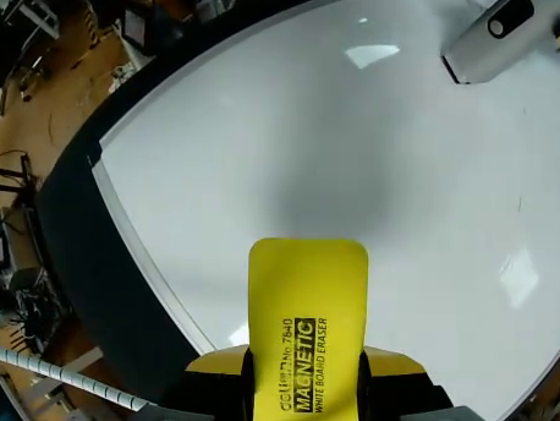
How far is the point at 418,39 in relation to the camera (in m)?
0.209

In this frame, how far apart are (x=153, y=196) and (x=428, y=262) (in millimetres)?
250

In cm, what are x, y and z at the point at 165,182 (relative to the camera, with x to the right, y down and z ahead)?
(-10.2, -2.6, 21.5)

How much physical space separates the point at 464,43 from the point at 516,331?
0.326m

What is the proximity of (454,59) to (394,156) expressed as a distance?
0.155 m

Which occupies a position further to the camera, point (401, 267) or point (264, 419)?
point (401, 267)

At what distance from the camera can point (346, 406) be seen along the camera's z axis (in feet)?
0.252

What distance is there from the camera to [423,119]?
20.1 cm

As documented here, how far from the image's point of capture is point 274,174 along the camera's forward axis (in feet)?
0.679

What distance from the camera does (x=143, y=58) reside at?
729 mm

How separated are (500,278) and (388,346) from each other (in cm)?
13.9

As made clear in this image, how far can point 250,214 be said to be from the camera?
8.11 inches

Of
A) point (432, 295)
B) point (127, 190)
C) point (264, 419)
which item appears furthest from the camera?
point (127, 190)

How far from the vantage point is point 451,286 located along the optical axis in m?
0.187

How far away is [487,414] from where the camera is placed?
16.4cm

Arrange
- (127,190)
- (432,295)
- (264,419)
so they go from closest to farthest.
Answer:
(264,419), (432,295), (127,190)

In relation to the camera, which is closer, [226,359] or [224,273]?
[226,359]

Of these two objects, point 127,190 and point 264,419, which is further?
point 127,190

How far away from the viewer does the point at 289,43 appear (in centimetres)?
21.7

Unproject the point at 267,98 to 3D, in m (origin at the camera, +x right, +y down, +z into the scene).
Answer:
(-0.013, -0.099, 0.213)

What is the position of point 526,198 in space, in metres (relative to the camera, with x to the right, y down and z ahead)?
(0.266, -0.023, 0.185)

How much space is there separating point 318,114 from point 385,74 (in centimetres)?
8.3

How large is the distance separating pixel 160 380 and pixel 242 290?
14.3 centimetres
